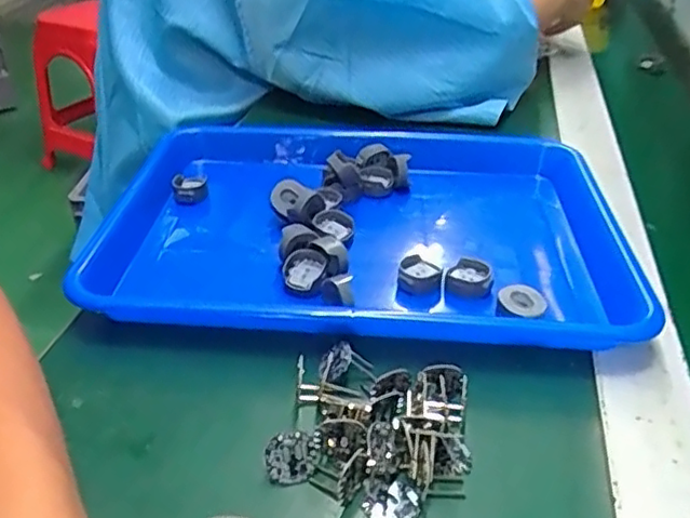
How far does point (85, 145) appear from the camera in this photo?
7.290ft

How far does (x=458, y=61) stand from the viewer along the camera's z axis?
2.096 ft

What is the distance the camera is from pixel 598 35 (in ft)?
3.675

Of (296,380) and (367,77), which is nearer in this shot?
(296,380)

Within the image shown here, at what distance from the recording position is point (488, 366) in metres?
0.386

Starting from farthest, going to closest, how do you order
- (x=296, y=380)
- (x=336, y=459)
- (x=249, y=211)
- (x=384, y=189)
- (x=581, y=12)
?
1. (x=581, y=12)
2. (x=249, y=211)
3. (x=384, y=189)
4. (x=296, y=380)
5. (x=336, y=459)

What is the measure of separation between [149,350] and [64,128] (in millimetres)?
2122

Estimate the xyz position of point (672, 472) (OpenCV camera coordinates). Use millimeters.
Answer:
(151, 98, 322)

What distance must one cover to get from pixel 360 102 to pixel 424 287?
11.57 inches

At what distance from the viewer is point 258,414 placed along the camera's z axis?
0.336 metres

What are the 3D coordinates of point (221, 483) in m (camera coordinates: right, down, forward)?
(-0.054, 0.099, 0.301)

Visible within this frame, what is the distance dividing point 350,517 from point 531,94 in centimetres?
56.4

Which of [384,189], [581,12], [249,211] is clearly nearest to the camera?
[384,189]

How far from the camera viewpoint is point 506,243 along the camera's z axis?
0.570 m

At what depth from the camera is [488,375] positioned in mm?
379

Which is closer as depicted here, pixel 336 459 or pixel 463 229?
pixel 336 459

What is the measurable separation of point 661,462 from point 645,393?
44 millimetres

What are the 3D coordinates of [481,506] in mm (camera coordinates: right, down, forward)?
(59, 108, 302)

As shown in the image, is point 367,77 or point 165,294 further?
point 367,77

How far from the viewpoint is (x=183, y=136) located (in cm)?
57.0

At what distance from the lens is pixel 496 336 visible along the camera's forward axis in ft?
1.243

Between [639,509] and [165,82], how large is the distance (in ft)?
1.954

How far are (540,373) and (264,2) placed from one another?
1.402 ft
